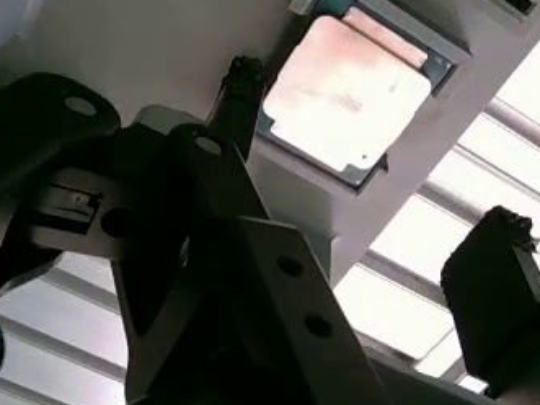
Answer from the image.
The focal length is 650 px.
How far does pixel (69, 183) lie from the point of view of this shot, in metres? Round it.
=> About 0.10 metres.
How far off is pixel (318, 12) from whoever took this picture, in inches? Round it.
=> Maybe 8 inches.
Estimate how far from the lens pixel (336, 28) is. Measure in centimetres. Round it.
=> That's 19 centimetres.
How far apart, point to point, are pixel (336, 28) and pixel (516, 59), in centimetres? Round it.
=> Close to 6 centimetres.
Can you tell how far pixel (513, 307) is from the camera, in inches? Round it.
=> I'd estimate 5 inches.
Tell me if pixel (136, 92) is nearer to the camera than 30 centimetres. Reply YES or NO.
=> YES
